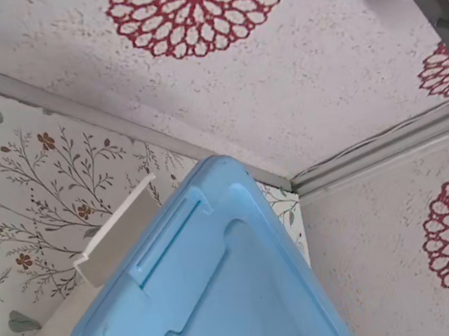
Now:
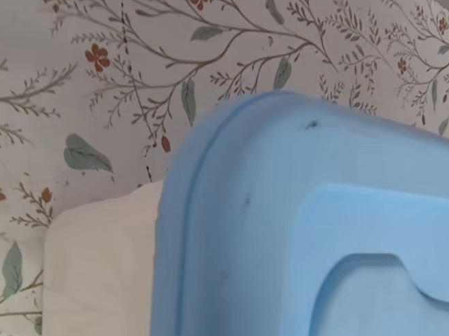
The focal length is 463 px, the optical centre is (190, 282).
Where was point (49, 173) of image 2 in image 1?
out of view
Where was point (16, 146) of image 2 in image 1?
out of view
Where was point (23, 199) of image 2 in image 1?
out of view
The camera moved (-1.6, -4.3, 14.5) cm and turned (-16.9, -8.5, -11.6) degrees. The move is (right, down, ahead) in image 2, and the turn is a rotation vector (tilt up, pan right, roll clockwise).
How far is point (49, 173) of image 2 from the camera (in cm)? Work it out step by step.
In image 1: out of view, so can't triangulate
Depth by eye ≈ 26.3 cm
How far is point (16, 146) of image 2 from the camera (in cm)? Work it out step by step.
In image 1: out of view, so can't triangulate
Depth by eye ≈ 25.1 cm
